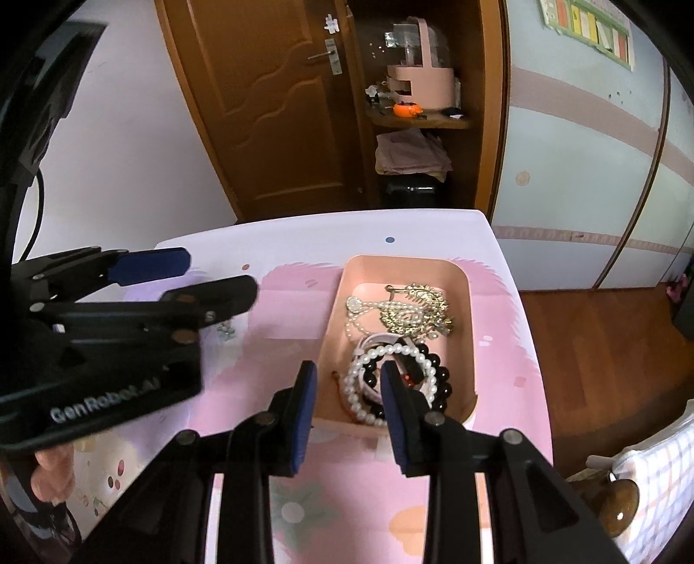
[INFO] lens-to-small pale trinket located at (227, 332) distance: 301 mm
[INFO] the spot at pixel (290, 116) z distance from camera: 1058 mm
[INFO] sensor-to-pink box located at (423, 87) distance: 561 mm
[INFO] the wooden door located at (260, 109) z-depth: 1018 mm
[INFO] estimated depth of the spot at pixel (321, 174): 1333 mm
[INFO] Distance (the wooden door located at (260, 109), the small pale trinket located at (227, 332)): 1246 mm
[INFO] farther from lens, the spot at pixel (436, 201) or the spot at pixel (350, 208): the spot at pixel (350, 208)
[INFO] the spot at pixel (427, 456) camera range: 63 mm
